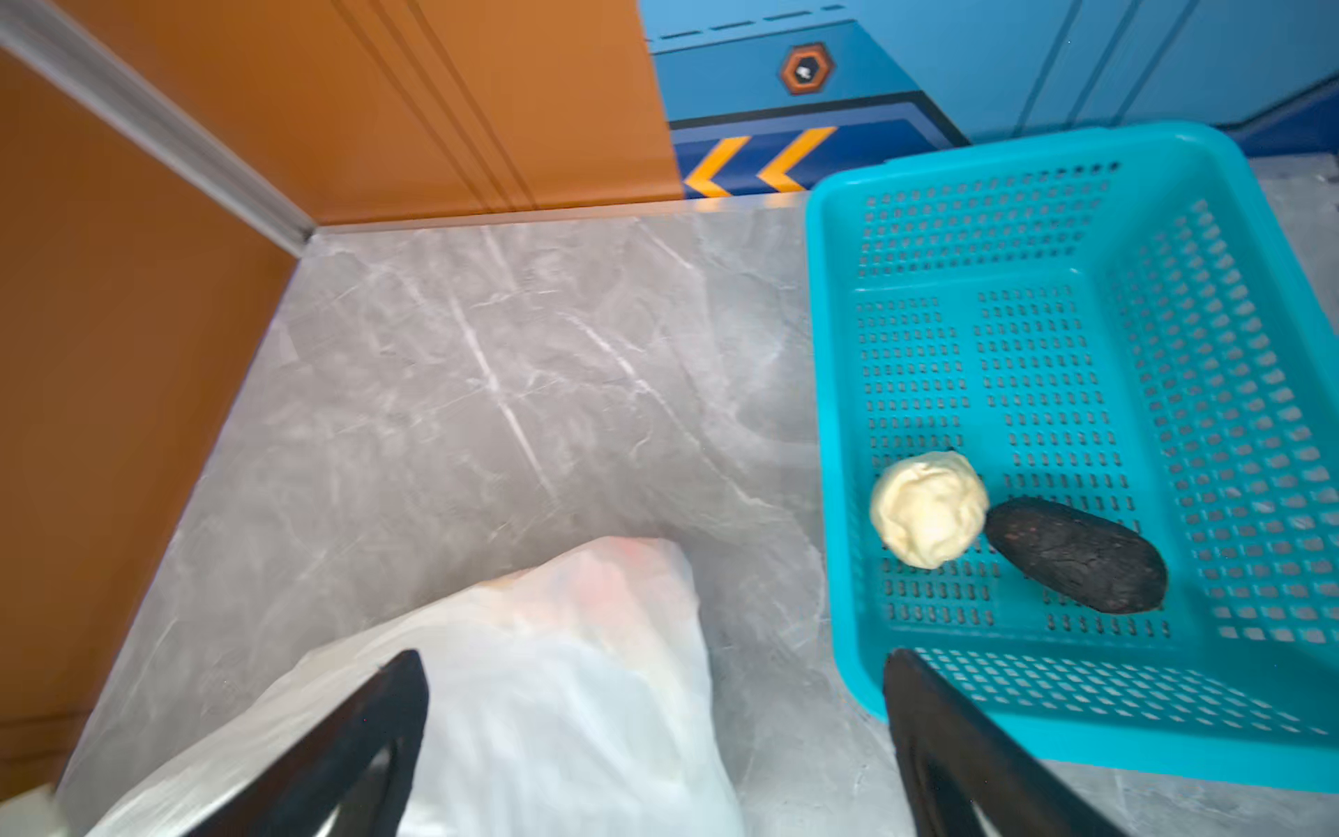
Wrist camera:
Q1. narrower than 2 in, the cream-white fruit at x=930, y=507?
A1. no

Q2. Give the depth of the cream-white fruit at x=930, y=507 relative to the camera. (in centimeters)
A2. 30.5 cm

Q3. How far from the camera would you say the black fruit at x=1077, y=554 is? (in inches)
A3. 11.4 in

